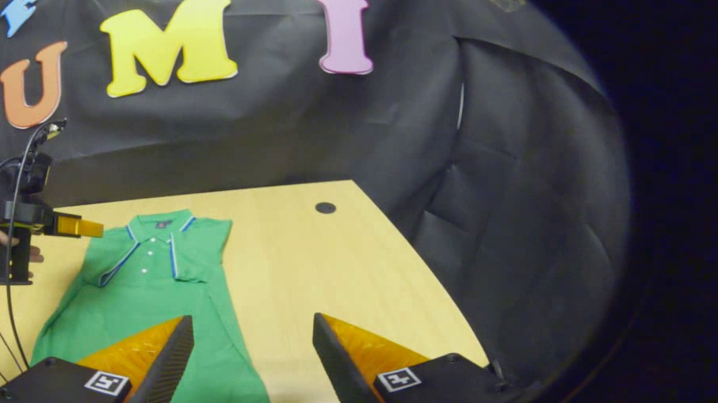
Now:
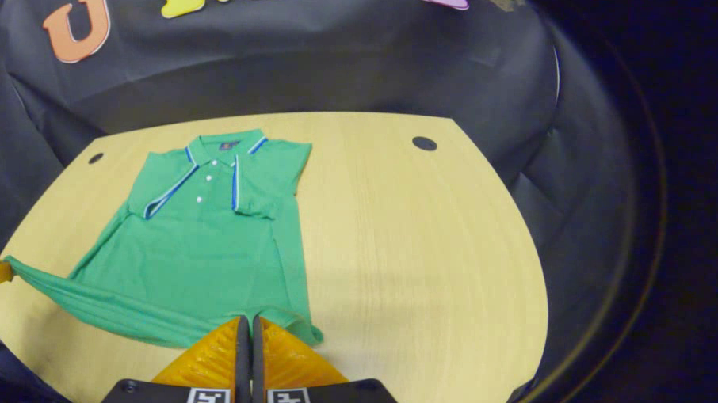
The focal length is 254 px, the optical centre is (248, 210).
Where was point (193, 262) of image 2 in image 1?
[148, 320]
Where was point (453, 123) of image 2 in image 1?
[352, 184]
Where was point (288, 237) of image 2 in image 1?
[219, 296]
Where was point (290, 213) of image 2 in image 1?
[219, 277]
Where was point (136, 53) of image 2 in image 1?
[82, 129]
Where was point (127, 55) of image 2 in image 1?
[73, 130]
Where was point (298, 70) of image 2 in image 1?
[219, 154]
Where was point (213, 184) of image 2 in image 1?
[154, 257]
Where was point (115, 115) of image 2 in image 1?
[58, 191]
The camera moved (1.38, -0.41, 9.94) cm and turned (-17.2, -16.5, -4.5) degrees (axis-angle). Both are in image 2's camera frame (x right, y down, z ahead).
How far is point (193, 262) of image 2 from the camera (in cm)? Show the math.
Match in image 1: (148, 320)
Lens distortion: too large to triangulate
Estimated depth ≈ 32.7 cm
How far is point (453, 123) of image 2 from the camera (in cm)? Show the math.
Match in image 1: (352, 184)
Lens distortion: too large to triangulate
Estimated depth ≈ 45.1 cm
